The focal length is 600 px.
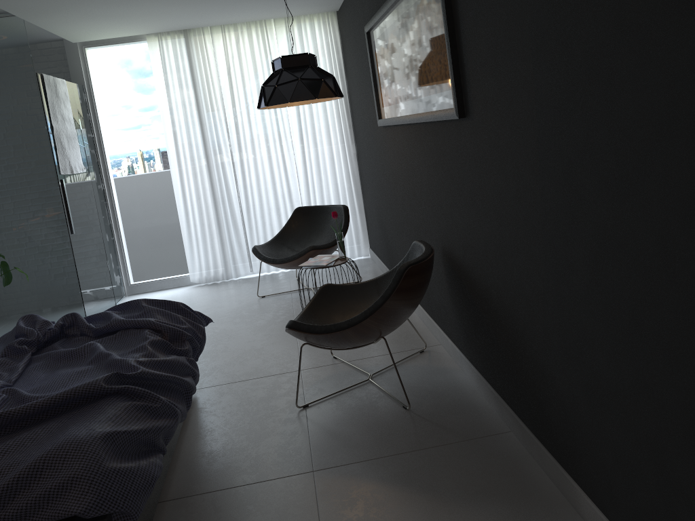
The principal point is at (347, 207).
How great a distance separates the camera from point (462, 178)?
2.71 m

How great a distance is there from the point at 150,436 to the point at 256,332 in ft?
7.36

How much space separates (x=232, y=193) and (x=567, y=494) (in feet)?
14.8

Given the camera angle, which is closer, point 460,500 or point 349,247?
point 460,500

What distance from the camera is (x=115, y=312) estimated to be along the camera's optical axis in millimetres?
3017

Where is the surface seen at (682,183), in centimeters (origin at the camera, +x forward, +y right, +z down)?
(124, 69, -5)

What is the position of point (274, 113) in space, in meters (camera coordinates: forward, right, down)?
(5.92, -0.72, -0.92)

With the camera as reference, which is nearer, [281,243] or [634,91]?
[634,91]

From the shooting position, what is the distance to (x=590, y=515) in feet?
6.22

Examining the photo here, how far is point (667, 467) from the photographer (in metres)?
1.45

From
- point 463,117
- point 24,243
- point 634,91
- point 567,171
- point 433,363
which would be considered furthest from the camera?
point 24,243

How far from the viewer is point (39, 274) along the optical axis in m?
4.74

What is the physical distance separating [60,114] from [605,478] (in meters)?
4.71

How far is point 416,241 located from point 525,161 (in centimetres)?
139

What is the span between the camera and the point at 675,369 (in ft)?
4.45

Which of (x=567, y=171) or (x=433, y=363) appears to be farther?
(x=433, y=363)

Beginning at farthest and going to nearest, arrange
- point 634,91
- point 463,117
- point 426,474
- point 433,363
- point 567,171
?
point 433,363 → point 463,117 → point 426,474 → point 567,171 → point 634,91

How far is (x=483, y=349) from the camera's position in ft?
9.17

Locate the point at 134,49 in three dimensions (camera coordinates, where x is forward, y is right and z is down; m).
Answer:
(5.82, -2.07, -1.53)

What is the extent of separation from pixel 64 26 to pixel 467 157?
380 cm

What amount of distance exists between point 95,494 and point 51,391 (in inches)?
28.0

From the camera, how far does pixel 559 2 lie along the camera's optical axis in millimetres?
1614

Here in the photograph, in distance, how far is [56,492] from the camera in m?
1.78
